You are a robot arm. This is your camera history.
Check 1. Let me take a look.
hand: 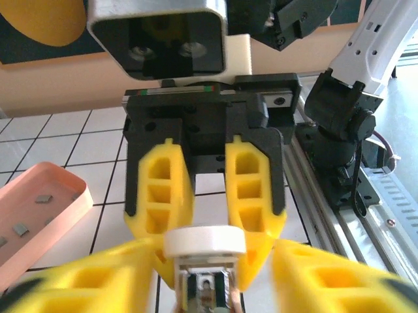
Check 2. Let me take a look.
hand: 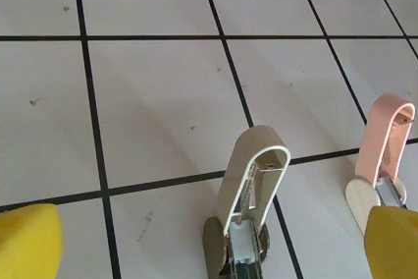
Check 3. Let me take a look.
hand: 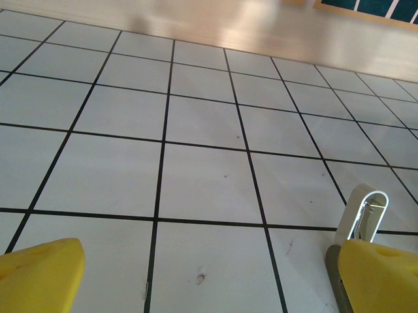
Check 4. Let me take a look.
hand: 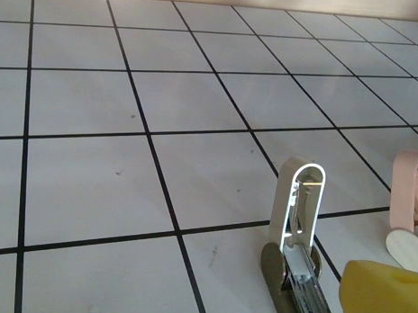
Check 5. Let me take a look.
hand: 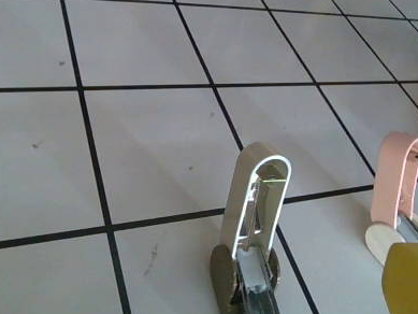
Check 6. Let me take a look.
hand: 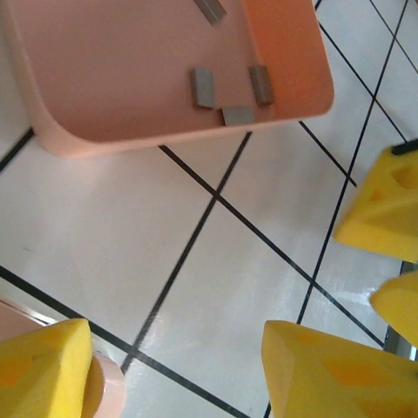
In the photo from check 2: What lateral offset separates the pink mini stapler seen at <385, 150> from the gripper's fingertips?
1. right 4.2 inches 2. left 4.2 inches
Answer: 1. right 4.2 inches
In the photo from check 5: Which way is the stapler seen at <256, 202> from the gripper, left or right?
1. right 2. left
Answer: 1. right
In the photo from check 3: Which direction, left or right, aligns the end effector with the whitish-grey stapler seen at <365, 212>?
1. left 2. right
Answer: 2. right
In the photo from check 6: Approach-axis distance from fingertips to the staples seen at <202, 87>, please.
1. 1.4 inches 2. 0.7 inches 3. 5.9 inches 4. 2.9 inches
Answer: 3. 5.9 inches
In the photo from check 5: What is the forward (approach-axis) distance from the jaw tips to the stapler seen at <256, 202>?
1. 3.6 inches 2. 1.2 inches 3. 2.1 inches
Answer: 1. 3.6 inches
